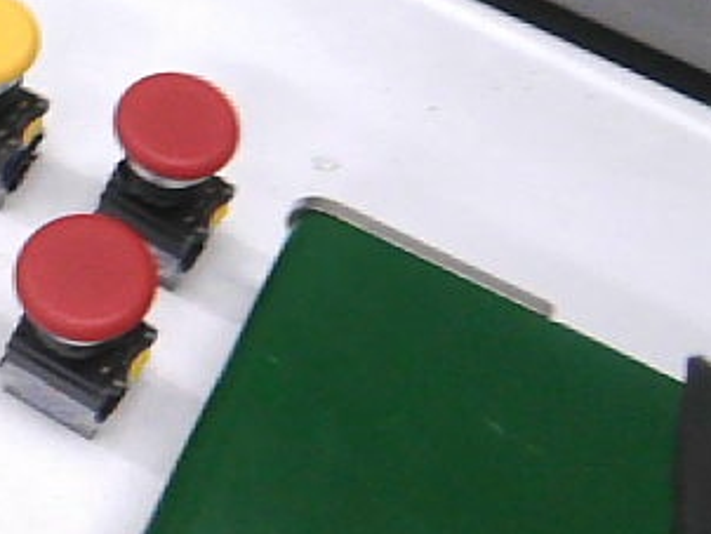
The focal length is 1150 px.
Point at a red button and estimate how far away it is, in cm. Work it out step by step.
Location: (88, 274)
Edge pixels: (17, 278), (156, 278)
Span in pixels = 156 - 17 = 139 px
Physical span ≈ 3.6 cm
Distance = focal length · physical span / span in pixels = 1150 · 3.6 / 139 = 29.8 cm
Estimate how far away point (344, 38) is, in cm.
47.1
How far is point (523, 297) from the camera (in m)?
0.34
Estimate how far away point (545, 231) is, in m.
0.44
